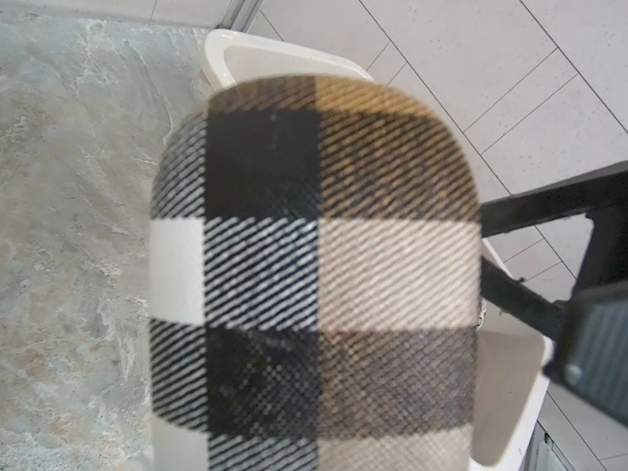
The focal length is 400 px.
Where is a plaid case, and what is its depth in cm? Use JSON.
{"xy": [316, 209], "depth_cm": 5.8}
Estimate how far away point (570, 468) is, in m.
0.603
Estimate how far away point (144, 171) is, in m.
0.401
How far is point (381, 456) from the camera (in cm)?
6.0
